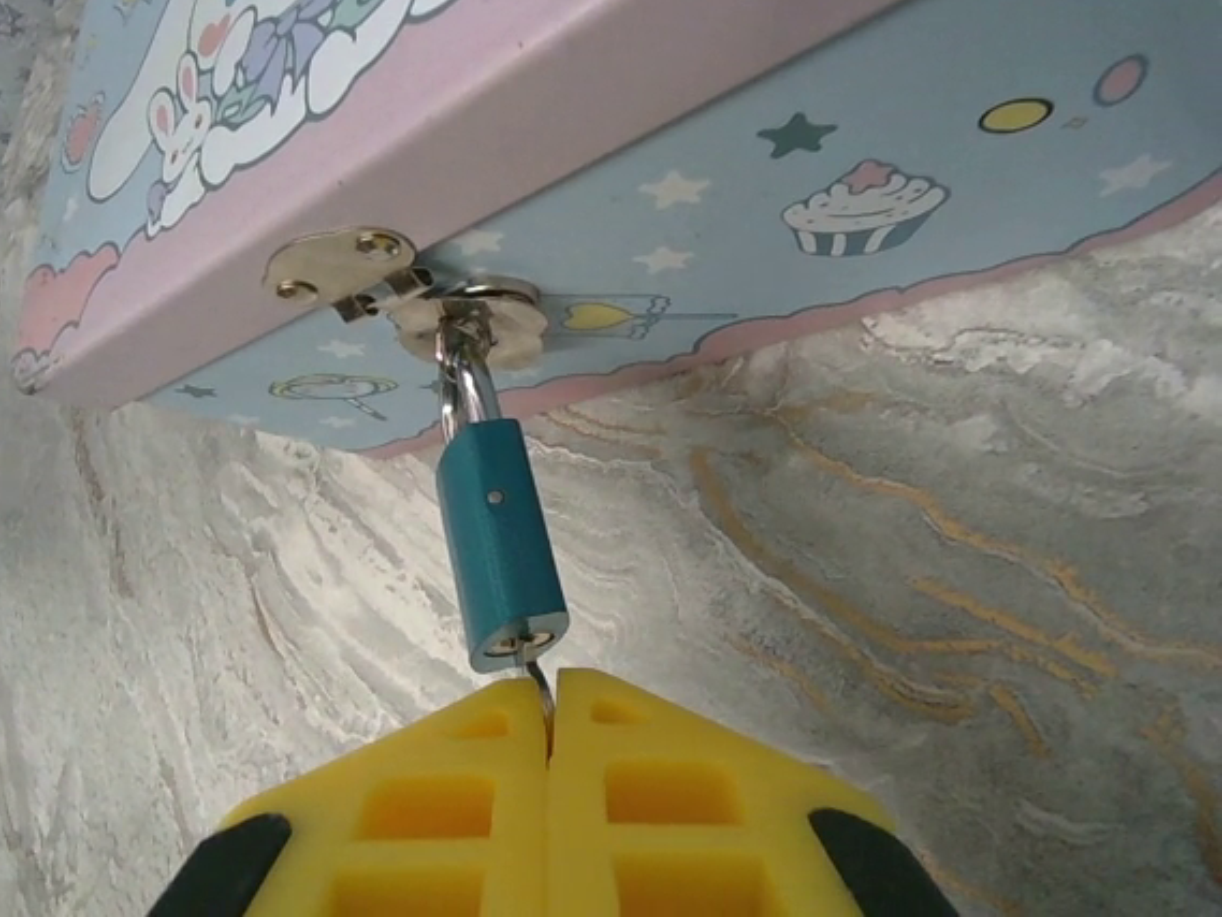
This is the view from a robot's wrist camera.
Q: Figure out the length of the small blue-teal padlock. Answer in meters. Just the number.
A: 0.043
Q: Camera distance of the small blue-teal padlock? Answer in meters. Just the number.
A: 0.086
